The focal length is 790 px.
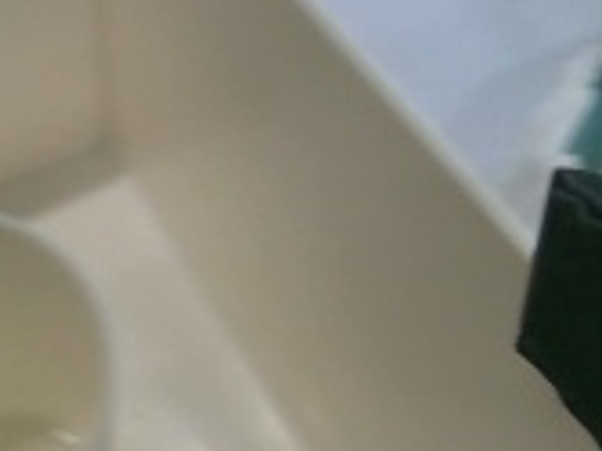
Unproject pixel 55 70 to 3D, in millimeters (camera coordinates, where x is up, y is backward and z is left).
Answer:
(52, -258, 82)

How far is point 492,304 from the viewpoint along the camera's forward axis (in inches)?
5.69

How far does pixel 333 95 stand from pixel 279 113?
0.078ft

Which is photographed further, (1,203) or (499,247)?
(1,203)

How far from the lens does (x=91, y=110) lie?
27.9 cm

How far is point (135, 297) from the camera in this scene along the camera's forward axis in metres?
0.26

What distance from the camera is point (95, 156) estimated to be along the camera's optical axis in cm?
28.9

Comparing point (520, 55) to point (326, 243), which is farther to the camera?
point (520, 55)

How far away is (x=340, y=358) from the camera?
0.20 meters

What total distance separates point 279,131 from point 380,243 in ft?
0.12

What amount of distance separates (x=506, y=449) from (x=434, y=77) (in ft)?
0.69

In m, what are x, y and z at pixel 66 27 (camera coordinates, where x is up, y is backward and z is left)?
(0.064, -0.247, 0.075)

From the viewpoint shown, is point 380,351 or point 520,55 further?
point 520,55

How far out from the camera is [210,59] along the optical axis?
19.9 centimetres

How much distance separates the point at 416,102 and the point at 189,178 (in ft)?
0.41

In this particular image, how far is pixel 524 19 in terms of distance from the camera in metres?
0.37

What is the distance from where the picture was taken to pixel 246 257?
0.23 meters

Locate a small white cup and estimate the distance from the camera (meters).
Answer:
(16,431), 0.225 meters
